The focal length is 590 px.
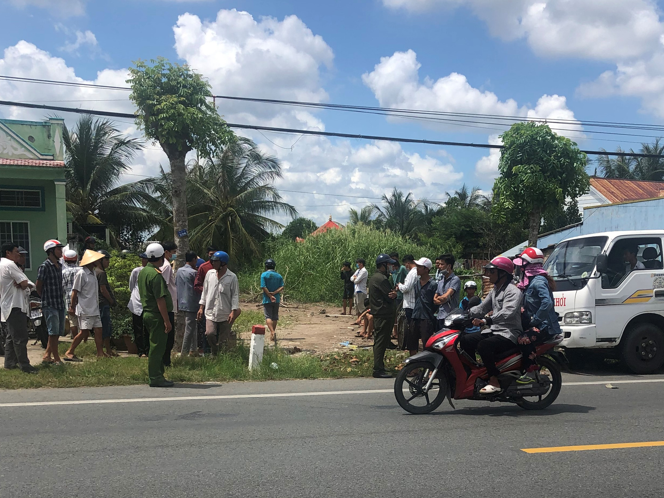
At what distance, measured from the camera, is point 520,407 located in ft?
21.7

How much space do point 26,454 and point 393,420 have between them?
131 inches

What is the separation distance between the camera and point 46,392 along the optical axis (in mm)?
7204

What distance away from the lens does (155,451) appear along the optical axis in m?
4.90

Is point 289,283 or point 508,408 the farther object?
point 289,283

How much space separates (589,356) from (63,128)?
76.0ft

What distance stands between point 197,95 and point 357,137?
643 cm

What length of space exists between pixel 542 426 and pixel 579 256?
13.6ft

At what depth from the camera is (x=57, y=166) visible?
49.5 ft

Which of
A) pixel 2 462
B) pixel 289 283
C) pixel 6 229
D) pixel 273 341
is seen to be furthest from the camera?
pixel 289 283

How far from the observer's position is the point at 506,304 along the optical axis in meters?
6.16

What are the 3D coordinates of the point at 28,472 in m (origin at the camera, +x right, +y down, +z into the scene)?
(-2.25, 1.66, 4.38)

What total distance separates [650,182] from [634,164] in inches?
440

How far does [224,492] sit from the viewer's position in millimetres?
3995

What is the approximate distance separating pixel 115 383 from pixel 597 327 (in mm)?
6849

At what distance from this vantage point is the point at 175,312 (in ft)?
31.1

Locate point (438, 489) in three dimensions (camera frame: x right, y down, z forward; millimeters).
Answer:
(740, 1671, 4052)

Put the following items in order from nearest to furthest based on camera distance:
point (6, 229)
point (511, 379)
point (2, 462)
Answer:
point (2, 462) → point (511, 379) → point (6, 229)

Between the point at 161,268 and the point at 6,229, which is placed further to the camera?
the point at 6,229

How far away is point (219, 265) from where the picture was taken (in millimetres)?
8780

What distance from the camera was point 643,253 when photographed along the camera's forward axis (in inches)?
353

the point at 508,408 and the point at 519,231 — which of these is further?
the point at 519,231

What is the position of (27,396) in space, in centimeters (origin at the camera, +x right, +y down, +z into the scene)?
(-359, 174, 698)
